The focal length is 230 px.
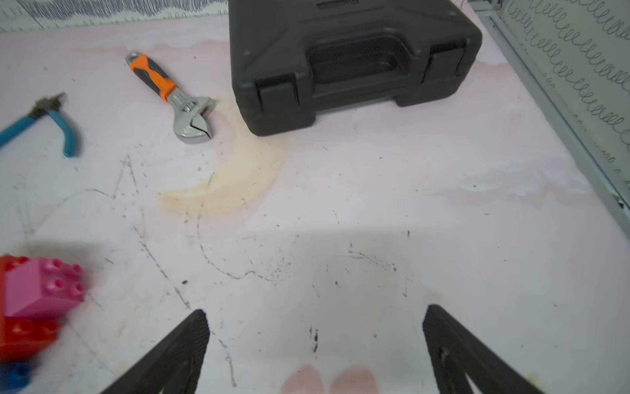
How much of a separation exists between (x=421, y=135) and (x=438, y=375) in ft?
0.657

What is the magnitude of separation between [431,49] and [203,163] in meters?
0.238

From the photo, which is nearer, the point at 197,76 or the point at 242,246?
the point at 242,246

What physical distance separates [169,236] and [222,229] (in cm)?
4.7

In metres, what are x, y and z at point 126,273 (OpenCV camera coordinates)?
(-0.155, 0.059, 0.185)

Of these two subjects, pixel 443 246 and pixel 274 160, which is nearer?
pixel 443 246

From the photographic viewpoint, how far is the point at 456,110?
0.802 ft

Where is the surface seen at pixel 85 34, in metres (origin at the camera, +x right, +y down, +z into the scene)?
(-0.371, -0.244, 0.353)

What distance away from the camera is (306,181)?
0.704 ft

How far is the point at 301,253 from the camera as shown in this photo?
7.31 inches

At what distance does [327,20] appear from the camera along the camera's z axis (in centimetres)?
21.8

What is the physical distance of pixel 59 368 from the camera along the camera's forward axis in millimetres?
158

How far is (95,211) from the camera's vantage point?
21.1 centimetres

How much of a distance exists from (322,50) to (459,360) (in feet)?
0.727

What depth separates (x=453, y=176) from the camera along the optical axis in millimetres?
210

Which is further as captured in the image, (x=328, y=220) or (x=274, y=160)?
(x=274, y=160)

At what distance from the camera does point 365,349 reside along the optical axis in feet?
0.509
